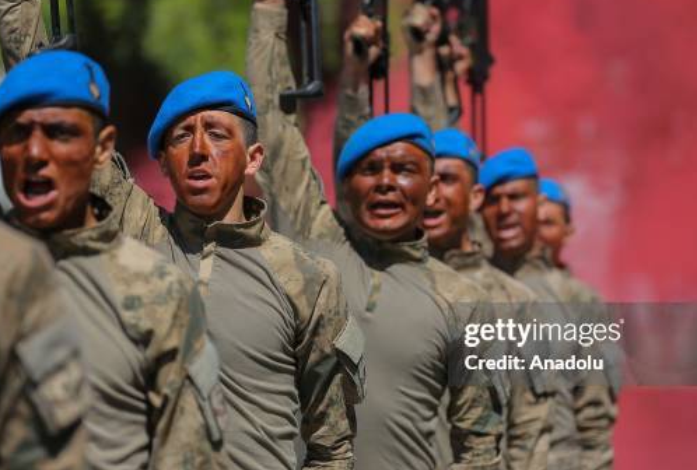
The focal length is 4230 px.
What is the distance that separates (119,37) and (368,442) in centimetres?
1854

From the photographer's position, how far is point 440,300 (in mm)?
14389

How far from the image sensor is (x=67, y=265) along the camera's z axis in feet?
29.9

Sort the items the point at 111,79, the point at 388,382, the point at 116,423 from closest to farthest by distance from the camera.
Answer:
the point at 116,423 < the point at 388,382 < the point at 111,79

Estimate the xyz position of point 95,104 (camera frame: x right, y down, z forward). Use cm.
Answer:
(-55, -29, 927)

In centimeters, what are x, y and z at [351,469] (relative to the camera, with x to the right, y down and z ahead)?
(1, 68, 1226)

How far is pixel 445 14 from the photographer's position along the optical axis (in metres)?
23.7

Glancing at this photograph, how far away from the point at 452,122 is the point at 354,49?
6.02m

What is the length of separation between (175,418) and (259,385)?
7.19ft

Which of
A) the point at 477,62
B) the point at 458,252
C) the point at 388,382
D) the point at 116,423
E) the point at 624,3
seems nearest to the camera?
the point at 116,423

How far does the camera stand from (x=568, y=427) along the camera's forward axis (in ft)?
68.7

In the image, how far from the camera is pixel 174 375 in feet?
30.0

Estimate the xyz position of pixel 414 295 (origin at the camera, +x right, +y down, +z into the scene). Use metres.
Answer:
(0.22, 0.21, 14.30)

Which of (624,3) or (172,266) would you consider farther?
(624,3)

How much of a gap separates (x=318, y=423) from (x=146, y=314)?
8.93 feet

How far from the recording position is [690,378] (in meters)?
23.1

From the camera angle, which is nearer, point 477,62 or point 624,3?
point 477,62

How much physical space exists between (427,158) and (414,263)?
48 cm

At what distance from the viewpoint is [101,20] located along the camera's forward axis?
105ft

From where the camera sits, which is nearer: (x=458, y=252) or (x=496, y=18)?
(x=458, y=252)

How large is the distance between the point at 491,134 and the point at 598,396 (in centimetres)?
1583

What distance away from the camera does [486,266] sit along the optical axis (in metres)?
17.6

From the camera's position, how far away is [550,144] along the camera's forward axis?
37.8 m
